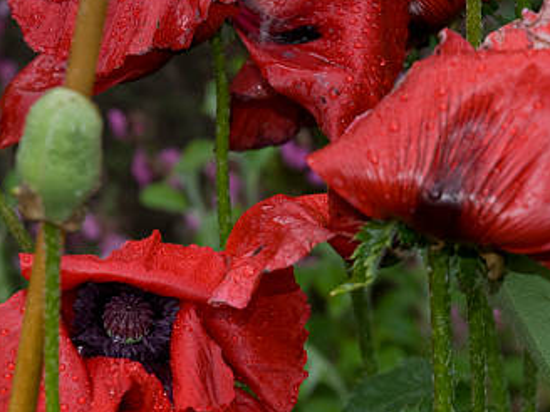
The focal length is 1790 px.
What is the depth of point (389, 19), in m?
0.605
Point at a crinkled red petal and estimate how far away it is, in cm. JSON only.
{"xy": [477, 149], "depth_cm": 52.5}
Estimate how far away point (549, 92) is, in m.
0.510
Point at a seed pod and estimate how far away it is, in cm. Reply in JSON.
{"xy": [61, 153], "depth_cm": 44.8}
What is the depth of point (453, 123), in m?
0.523
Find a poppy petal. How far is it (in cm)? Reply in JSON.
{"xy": [265, 340], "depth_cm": 58.3}
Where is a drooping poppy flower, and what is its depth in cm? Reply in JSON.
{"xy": [176, 387], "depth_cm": 55.3}
